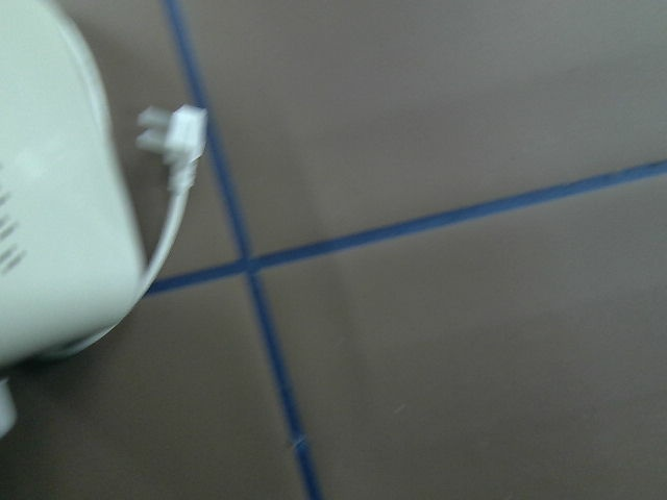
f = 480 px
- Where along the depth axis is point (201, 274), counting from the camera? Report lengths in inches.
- Its depth is about 14 inches.
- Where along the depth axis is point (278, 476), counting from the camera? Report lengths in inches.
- Its depth is about 14 inches.
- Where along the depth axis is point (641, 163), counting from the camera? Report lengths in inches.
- Its depth is about 13 inches.
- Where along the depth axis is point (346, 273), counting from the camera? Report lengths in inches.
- Its depth is about 14 inches.
